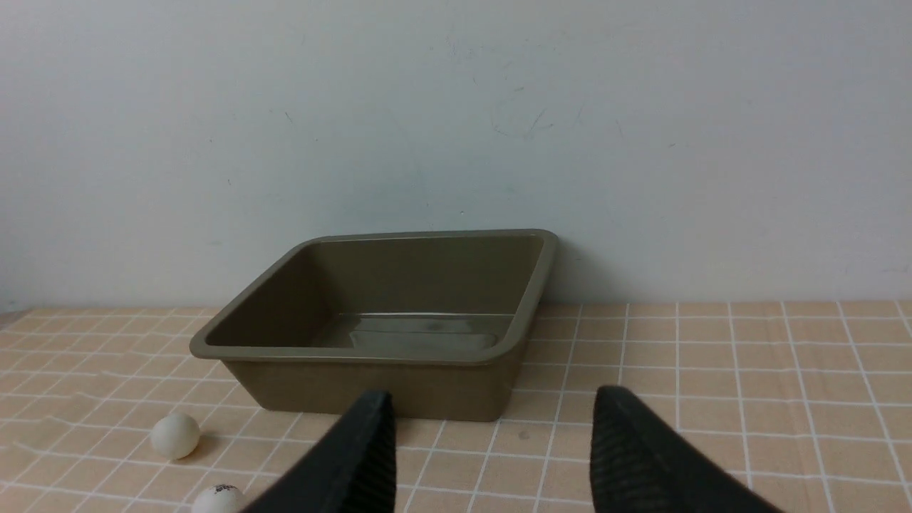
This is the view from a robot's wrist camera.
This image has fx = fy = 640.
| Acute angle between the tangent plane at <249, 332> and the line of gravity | 14° |
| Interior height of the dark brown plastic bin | 9cm |
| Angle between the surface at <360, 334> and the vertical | 87° |
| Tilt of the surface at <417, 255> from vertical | 4° |
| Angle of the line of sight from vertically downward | 66° |
